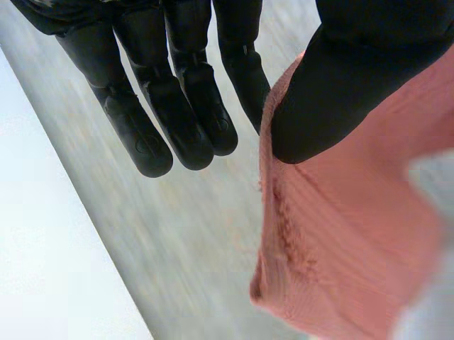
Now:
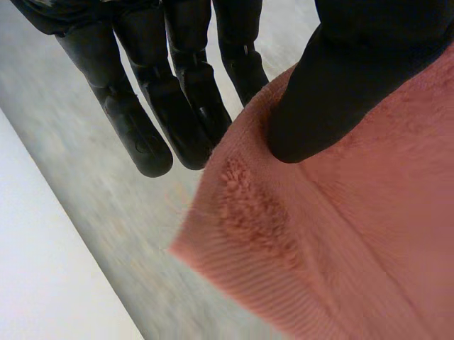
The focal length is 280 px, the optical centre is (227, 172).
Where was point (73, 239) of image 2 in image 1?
[69, 183]
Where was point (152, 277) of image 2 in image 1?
[136, 232]
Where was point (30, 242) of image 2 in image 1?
[30, 177]
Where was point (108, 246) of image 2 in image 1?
[100, 196]
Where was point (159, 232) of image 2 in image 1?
[150, 193]
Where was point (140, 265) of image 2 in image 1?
[126, 220]
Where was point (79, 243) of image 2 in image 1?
[74, 188]
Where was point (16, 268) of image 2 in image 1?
[13, 197]
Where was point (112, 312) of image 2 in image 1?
[92, 256]
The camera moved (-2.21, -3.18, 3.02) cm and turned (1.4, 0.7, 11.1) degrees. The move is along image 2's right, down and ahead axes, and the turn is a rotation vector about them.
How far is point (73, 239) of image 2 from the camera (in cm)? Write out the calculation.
In image 1: (69, 183)
Lens distortion: small
Corrected for the turn = (69, 183) rotated by (-1.4, -0.7, -11.1) degrees = (70, 221)
Shift in y = 221 - 239 = -18 px
Pixels from centre = 221 - 172 = 49 px
Depth = (focal length * move down - pixels from centre * move ahead) / shift = (280 * (-3.18) - 49 * 3.02) / (-18) = (-890.4 - 147.98) / (-18) = -1038.38 / (-18) = 57.7 cm
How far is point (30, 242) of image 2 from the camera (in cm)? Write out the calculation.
In image 1: (30, 177)
Lens distortion: small
Corrected for the turn = (30, 177) rotated by (-1.4, -0.7, -11.1) degrees = (30, 222)
Shift in y = 222 - 242 = -20 px
Pixels from centre = 222 - 172 = 50 px
Depth = (focal length * move down - pixels from centre * move ahead) / shift = (280 * (-3.18) - 50 * 3.02) / (-20) = (-890.4 - 151) / (-20) = -1041.4 / (-20) = 52.1 cm
